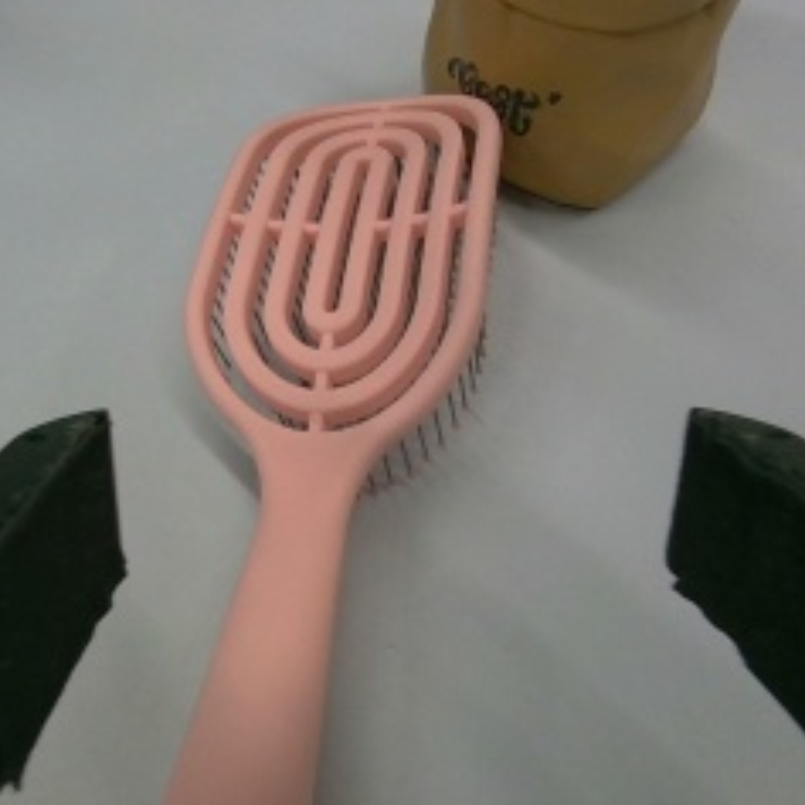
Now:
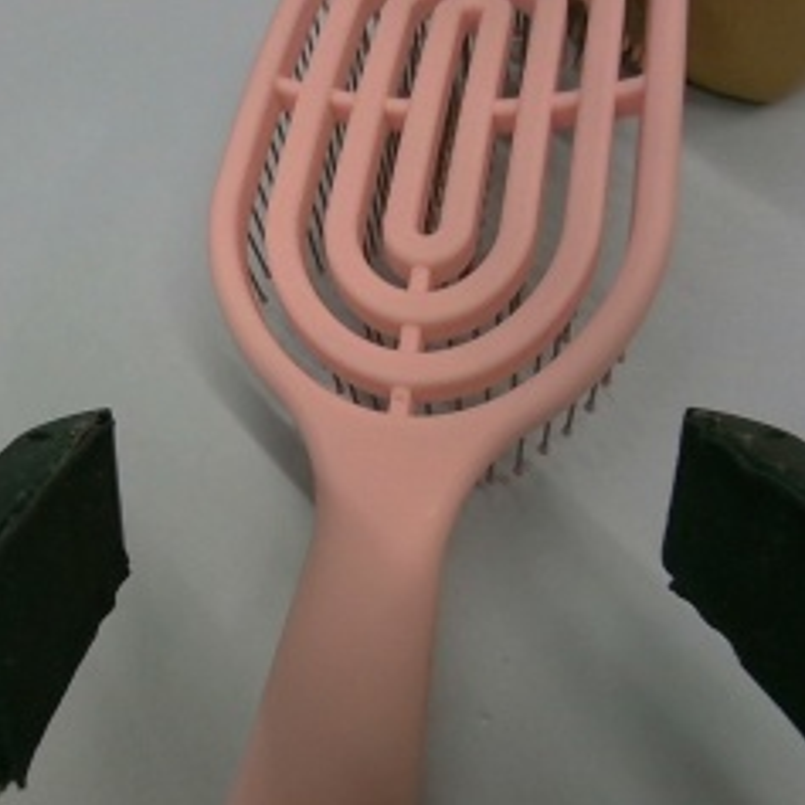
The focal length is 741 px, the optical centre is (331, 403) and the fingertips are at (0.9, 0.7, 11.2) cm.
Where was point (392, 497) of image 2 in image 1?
[308, 491]
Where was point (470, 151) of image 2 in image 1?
[359, 255]
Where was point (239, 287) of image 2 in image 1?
[206, 355]
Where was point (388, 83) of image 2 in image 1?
[306, 213]
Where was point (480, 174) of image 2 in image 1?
[366, 270]
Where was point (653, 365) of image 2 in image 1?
[511, 396]
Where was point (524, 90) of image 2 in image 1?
[395, 212]
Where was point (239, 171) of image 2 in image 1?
[205, 274]
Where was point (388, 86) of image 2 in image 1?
[306, 215]
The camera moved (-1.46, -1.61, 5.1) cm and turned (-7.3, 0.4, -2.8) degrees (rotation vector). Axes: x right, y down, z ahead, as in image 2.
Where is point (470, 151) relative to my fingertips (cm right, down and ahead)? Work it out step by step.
In image 1: (359, 255)
Lens distortion: small
Corrected for the turn = (359, 255) rotated by (7.3, -0.4, 2.8) degrees = (364, 155)
Shift in x = 364 − 470 = -106 px
Pixels from centre = 364 − 331 = 33 px
Depth = (focal length × move right − pixels from centre × move ahead) / shift = (741 × (-1.46) − 33 × 5.1) / (-106) = (-1081.86 − 168.3) / (-106) = -1250.16 / (-106) = 11.8 cm
Right of the camera = (x − centre x) × depth / focal length = (470 − 331) × 11.8 / 741 = 2.2 cm
Down from the camera = (y − centre y) × depth / focal length = (151 − 403) × 11.8 / 741 = -4.0 cm
Offset = (right, down, depth) − fingertips = (2.2, -4.0, 11.8) − (0.9, 0.7, 11.2) = (1.3, -4.7, 0.6) cm
Is that point where the fingertips would close? no
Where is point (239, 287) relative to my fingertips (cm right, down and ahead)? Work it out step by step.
In image 1: (206, 355)
Lens distortion: small
Corrected for the turn = (206, 355) rotated by (7.3, -0.4, 2.8) degrees = (203, 252)
Shift in x = 203 − 239 = -36 px
Pixels from centre = 203 − 331 = -128 px
Depth = (focal length × move right − pixels from centre × move ahead) / shift = (741 × (-1.46) − (-128) × 5.1) / (-36) = (-1081.86 − (-652.8)) / (-36) = -429.06 / (-36) = 11.9 cm
Right of the camera = (x − centre x) × depth / focal length = (239 − 331) × 11.9 / 741 = -1.5 cm
Down from the camera = (y − centre y) × depth / focal length = (287 − 403) × 11.9 / 741 = -1.9 cm
Offset = (right, down, depth) − fingertips = (-1.5, -1.9, 11.9) − (0.9, 0.7, 11.2) = (-2.4, -2.6, 0.7) cm
Is that point where the fingertips would close? no
